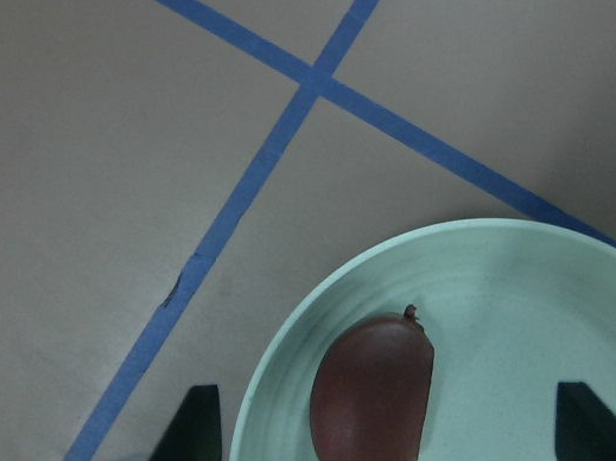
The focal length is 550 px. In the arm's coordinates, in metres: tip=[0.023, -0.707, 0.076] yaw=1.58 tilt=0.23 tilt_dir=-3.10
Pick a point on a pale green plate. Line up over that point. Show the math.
Pale green plate: at (529, 305)
Going straight down, the gripper lands at: (378, 375)
Error right in the image ~ 0.066 m
Error up in the image ~ 0.021 m
Image right, in the arm's axes = (cos(yaw), sin(yaw)) = (cos(1.58), sin(1.58)) = (-0.009, 1.000)
Image up, in the arm's axes = (-sin(yaw), cos(yaw)) = (-1.000, -0.009)
Move = error right * image right + error up * image up = 0.066 * (-0.009, 1.000) + 0.021 * (-1.000, -0.009) = (-0.022, 0.066) m
Goal = tip + move = (0.023, -0.707) + (-0.022, 0.066) = (0.001, -0.641) m
Length of the move = sqrt((-0.022)**2 + 0.066**2) = 0.070 m
Lined up before moving (within 0.02 m)? 0.070 >= 0.02, so no
